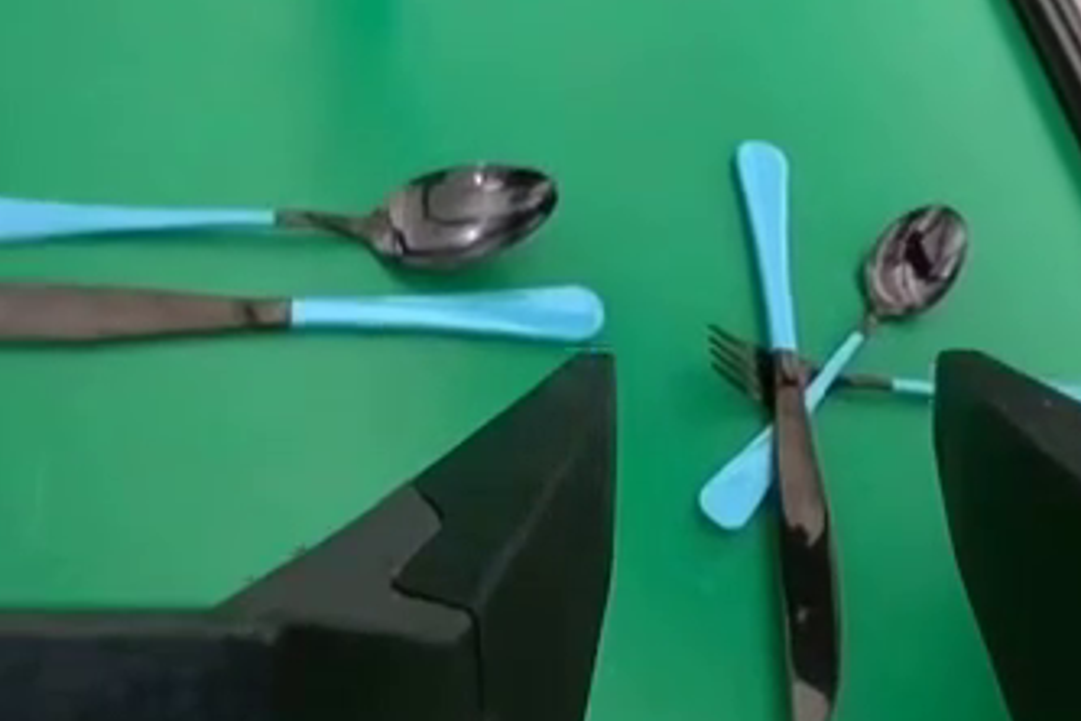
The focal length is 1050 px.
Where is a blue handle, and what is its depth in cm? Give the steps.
Position in the image: (556, 316)
Opposite edges: (293, 313), (602, 313)
Size in the image = 602 - 293 = 309 px
Physical size ≈ 10.0 cm
Distance from the camera = focal length × physical size / size in the image = 1050 × 10.0 / 309 = 34.0 cm
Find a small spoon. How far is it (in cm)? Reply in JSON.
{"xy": [462, 209], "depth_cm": 35.1}
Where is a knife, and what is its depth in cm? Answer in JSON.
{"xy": [757, 160], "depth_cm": 43.1}
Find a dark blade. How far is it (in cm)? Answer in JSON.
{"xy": [1, 313], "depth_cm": 29.8}
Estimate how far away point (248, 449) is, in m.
0.300
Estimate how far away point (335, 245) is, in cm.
34.9
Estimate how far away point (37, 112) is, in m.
0.342
